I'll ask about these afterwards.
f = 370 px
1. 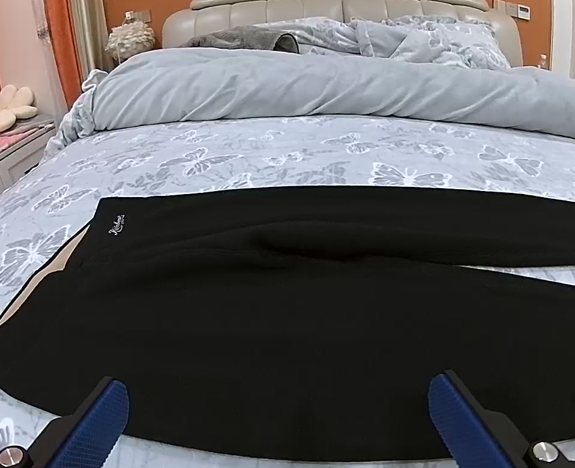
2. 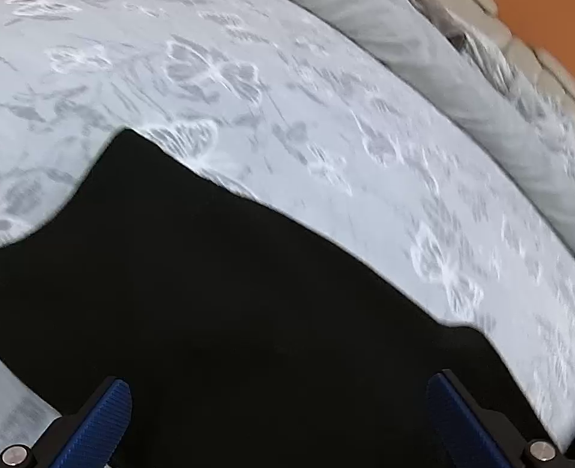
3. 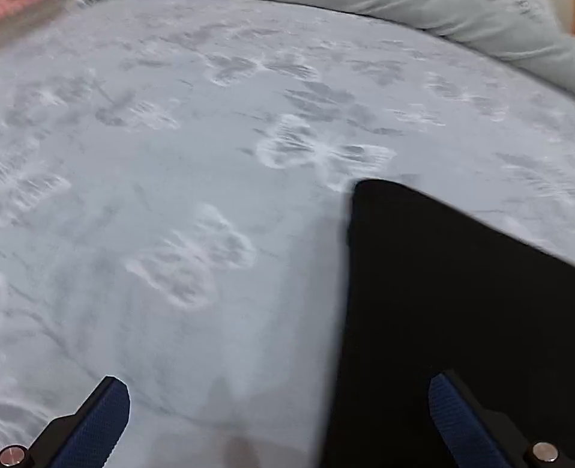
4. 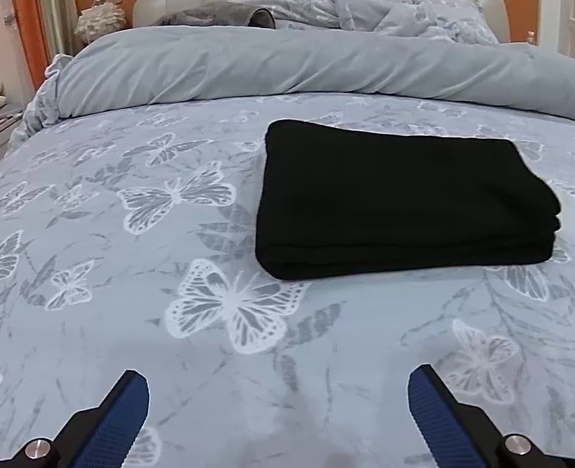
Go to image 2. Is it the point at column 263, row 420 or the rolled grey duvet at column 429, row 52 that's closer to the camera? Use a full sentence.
Of the point at column 263, row 420 and the rolled grey duvet at column 429, row 52, the one in front from the camera's view is the point at column 263, row 420.

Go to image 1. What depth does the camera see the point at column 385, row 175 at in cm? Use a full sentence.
Looking through the camera, the point at column 385, row 175 is about 55.9 centimetres away.

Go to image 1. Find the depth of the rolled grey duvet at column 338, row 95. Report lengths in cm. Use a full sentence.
The rolled grey duvet at column 338, row 95 has a depth from the camera of 88.2 centimetres.

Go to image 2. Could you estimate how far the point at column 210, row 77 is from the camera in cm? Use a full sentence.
The point at column 210, row 77 is at a depth of 38.3 centimetres.

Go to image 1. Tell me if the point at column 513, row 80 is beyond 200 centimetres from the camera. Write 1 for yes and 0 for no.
0

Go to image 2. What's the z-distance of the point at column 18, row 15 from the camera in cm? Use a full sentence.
Looking through the camera, the point at column 18, row 15 is about 30.5 centimetres away.

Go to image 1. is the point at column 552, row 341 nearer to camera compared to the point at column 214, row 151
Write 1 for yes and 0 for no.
1

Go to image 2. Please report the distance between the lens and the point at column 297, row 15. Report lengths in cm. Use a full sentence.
The depth of the point at column 297, row 15 is 79.6 centimetres.

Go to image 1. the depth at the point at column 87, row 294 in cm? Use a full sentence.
The estimated depth of the point at column 87, row 294 from the camera is 33.6 centimetres.

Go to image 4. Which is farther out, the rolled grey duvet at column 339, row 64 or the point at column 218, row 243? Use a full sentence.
For the rolled grey duvet at column 339, row 64 versus the point at column 218, row 243, the deeper object is the rolled grey duvet at column 339, row 64.

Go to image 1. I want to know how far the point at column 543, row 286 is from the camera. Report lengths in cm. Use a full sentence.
The distance from the camera to the point at column 543, row 286 is 30.2 centimetres.

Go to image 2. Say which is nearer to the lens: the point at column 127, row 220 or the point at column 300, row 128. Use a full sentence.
Of the two, the point at column 127, row 220 and the point at column 300, row 128, the one nearest the camera is the point at column 127, row 220.

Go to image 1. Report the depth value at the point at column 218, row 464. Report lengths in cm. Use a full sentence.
The scene depth at the point at column 218, row 464 is 20.0 centimetres.

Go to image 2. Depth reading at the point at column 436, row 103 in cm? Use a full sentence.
The photo places the point at column 436, row 103 at a depth of 87.2 centimetres.

